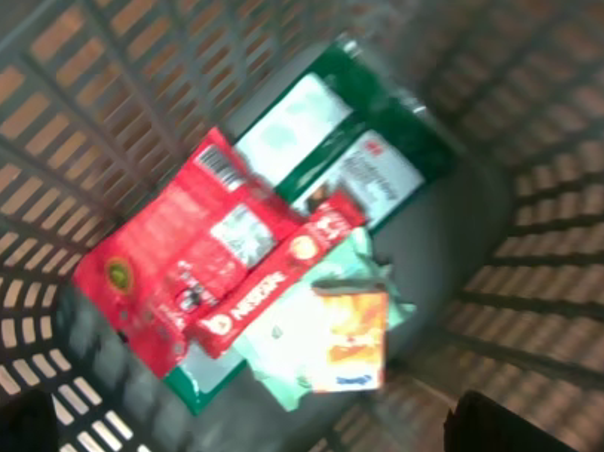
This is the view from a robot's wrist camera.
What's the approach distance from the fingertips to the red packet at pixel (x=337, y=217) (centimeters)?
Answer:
About 27.1 centimeters, forward only.
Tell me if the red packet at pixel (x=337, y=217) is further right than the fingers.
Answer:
yes
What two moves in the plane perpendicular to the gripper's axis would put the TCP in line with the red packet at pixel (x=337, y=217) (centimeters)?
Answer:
Shift 6.7 centimeters to the right and 7.0 centimeters down.
